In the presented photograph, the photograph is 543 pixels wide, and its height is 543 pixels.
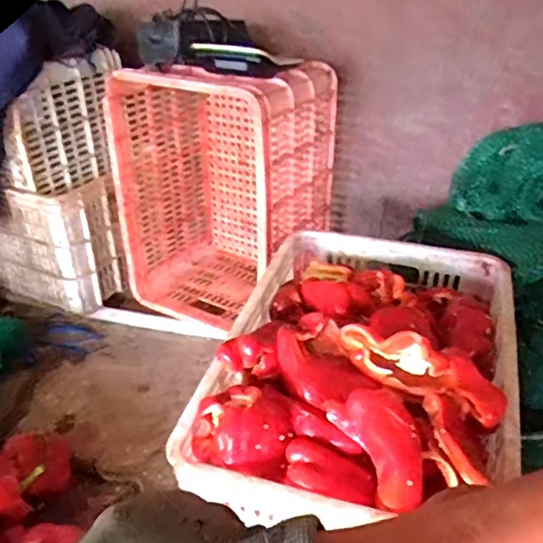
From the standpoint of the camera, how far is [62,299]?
4.044 ft

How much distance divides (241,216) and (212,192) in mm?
94

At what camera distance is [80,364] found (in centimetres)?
117.0

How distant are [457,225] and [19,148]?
32.88 inches

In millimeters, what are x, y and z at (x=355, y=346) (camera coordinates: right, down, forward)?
(99, 87, 660)

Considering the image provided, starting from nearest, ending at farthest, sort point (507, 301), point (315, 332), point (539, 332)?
point (315, 332) < point (507, 301) < point (539, 332)

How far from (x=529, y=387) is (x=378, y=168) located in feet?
1.931

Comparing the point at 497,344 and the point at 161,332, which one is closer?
the point at 497,344

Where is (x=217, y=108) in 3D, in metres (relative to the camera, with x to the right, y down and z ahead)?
(-0.122, -0.370, 1.281)

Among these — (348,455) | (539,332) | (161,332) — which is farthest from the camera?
(161,332)

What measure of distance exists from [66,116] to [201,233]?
0.438 metres

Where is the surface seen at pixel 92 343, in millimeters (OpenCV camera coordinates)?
(-387, 155, 1218)

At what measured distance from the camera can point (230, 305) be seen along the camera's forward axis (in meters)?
1.292

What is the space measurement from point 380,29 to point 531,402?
77.1 cm

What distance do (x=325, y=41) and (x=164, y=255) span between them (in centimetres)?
60.5

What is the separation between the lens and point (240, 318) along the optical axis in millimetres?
830

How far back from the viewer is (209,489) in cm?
57.5

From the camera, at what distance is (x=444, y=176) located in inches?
49.58

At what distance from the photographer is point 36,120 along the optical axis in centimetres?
108.0

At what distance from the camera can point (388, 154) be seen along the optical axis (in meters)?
1.297

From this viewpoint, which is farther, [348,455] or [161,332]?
[161,332]

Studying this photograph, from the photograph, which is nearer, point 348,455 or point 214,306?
point 348,455

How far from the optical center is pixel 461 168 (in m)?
1.214
